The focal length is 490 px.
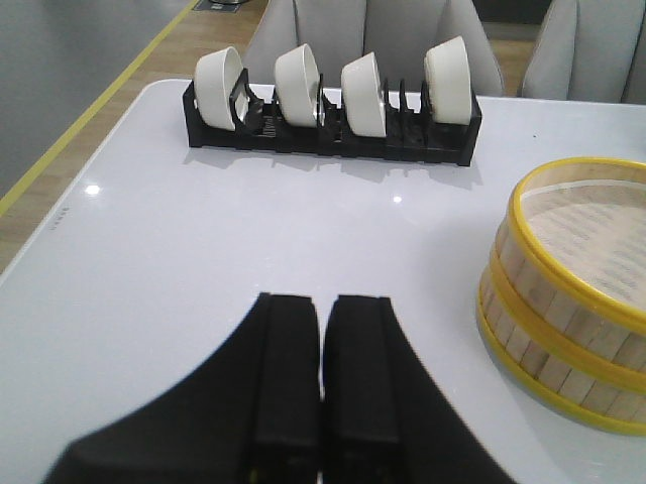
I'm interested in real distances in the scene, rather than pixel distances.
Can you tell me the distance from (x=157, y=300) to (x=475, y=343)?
31.3 centimetres

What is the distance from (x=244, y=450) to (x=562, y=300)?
1.172ft

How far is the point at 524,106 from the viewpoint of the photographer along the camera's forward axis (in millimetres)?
855

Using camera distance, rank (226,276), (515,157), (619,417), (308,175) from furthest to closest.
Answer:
(515,157)
(308,175)
(226,276)
(619,417)

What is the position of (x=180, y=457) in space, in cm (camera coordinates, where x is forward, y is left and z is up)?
(6.2, 1.8, -3.0)

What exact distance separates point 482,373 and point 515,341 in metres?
0.04

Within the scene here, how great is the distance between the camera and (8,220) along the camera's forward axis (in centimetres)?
177.0

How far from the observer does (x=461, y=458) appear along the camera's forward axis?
0.226ft

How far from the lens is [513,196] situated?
0.43 m

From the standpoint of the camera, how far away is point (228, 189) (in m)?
0.64

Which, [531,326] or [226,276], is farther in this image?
[226,276]

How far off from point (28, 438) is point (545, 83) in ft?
3.11

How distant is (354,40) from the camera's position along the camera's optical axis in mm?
984

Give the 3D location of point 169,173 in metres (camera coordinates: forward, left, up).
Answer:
(0.664, 0.207, 0.061)

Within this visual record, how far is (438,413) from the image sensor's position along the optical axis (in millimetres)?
78

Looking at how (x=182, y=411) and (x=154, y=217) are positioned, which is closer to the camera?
(x=182, y=411)

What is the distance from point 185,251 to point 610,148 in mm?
639

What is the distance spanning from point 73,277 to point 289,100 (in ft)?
1.14

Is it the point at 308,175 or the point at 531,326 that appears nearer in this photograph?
the point at 531,326

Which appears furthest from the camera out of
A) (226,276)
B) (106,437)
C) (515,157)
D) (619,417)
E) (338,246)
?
(515,157)

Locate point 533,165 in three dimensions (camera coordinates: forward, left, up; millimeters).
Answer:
(711, -299, 77)

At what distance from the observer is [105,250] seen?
54.9cm

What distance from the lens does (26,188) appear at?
1.93 meters
